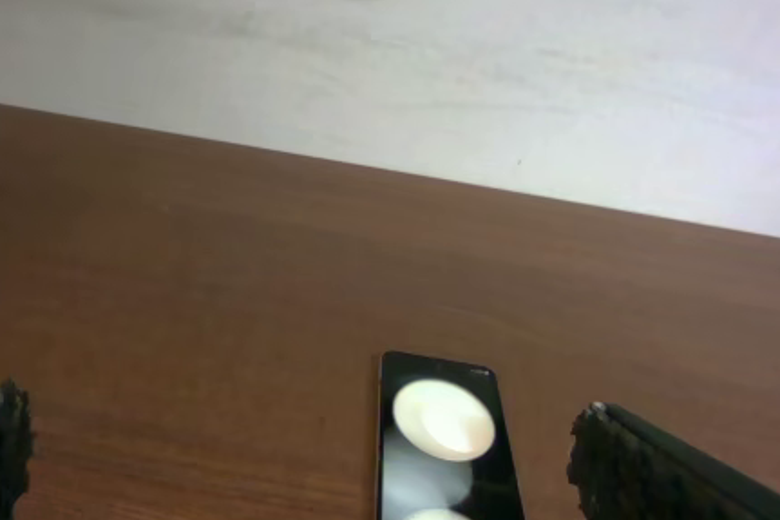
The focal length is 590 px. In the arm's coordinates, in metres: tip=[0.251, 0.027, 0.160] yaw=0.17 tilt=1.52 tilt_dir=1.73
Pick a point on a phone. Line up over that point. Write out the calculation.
Phone: at (447, 477)
Going straight down, the gripper lands: below the picture
Error right in the picture ~ 0.085 m
Error up in the picture ~ 0.125 m
Picture right, in the arm's axes = (cos(yaw), sin(yaw)) = (cos(0.17), sin(0.17)) = (0.986, 0.169)
Picture up, in the arm's axes = (-sin(yaw), cos(yaw)) = (-0.169, 0.986)
Move = error right * picture right + error up * picture up = 0.085 * (0.986, 0.169) + 0.125 * (-0.169, 0.986) = (0.063, 0.138) m
New position = tip + move = (0.251, 0.027) + (0.063, 0.138) = (0.314, 0.165) m
Length of the move = sqrt(0.063**2 + 0.138**2) = 0.152 m
Lined up to begin with (within 0.02 m)? 0.152 >= 0.02, so no
